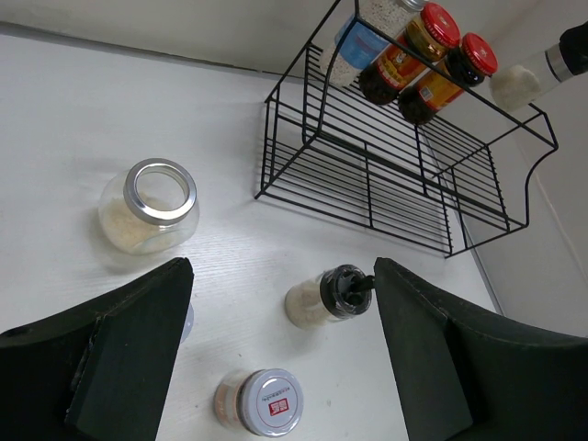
How far away from the viewer does the shaker at (326, 296) sit? In meters, please. A rough figure will do. Answer "none" if you can't see it.
Answer: Around 0.42 m
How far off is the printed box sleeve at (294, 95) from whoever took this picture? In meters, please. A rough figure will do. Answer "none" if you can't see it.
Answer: none
